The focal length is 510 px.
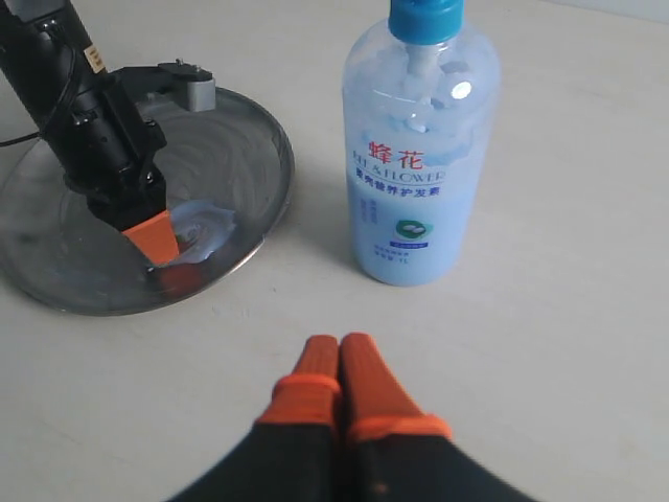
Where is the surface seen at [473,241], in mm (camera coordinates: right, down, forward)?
(115, 7, 423)

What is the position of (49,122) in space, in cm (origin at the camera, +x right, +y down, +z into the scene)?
(-16.7, -6.4, 30.7)

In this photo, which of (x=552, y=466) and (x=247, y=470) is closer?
(x=247, y=470)

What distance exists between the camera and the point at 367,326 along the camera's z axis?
38.8 centimetres

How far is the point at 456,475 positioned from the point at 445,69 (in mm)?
231

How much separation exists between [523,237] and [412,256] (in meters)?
0.115

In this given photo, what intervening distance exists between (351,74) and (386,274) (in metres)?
0.165

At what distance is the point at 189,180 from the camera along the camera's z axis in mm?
475

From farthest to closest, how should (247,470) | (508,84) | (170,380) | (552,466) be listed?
(508,84) → (170,380) → (552,466) → (247,470)

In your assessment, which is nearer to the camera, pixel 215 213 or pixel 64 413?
pixel 64 413

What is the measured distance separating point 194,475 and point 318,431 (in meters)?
0.303

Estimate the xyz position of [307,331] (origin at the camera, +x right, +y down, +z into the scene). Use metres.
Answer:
(-0.019, 0.075, 0.389)

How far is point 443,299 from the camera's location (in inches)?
15.57

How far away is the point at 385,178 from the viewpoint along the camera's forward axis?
30.3 cm

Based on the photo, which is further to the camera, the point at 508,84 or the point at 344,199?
the point at 508,84

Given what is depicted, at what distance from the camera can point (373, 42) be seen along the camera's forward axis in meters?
0.277

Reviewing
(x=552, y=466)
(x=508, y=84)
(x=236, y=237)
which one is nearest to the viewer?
(x=552, y=466)

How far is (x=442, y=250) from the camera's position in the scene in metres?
0.369

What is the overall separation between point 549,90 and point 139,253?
16.45 inches

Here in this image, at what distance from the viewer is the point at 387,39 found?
27.0cm

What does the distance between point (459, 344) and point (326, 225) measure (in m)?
0.148

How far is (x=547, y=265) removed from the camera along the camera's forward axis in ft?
1.331

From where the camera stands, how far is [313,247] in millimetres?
432
